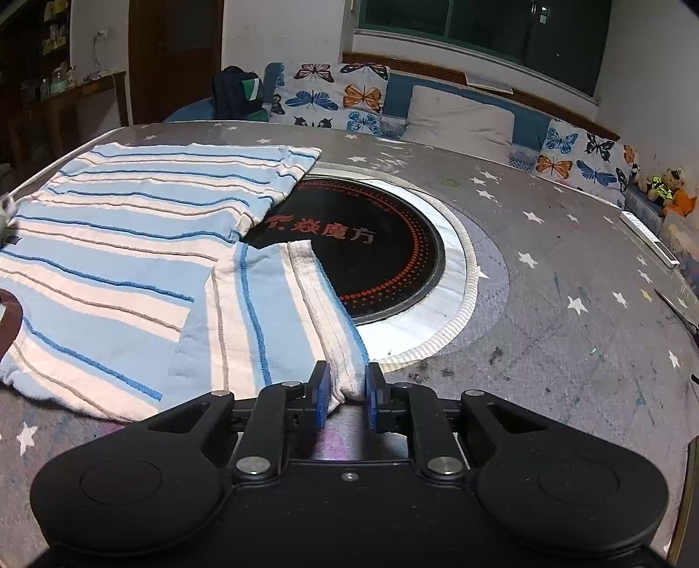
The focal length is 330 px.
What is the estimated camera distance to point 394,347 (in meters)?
0.197

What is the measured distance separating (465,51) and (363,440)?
2.453m

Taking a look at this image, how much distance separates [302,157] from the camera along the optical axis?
1.277ft

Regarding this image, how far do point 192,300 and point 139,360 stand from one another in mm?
54

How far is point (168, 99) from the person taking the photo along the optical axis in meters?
1.872

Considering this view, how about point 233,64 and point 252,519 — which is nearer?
point 252,519

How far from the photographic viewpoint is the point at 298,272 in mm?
230

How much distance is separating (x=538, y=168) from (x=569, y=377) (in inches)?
66.19

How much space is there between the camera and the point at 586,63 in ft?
4.877

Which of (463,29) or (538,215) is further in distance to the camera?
(463,29)

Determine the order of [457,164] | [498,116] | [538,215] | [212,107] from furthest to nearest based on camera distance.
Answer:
1. [498,116]
2. [212,107]
3. [457,164]
4. [538,215]

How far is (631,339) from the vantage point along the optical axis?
22.6 cm

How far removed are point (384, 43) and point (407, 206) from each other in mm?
2157

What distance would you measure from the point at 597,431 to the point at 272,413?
8.13 inches

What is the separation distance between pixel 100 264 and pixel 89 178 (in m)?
0.246

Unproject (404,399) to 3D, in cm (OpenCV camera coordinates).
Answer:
(1.6, 3.2, 10.0)

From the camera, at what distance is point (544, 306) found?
0.801ft

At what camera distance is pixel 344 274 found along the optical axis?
0.238m

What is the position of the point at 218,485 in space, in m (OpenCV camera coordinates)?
(-0.024, 0.034, 0.049)

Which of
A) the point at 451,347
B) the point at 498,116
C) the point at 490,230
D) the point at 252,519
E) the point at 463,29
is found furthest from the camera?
the point at 463,29

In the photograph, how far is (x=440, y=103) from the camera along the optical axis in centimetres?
141.9

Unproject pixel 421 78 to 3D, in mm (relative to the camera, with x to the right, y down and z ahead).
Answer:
(368, -1169, 1442)

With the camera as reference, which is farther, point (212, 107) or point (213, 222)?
point (212, 107)
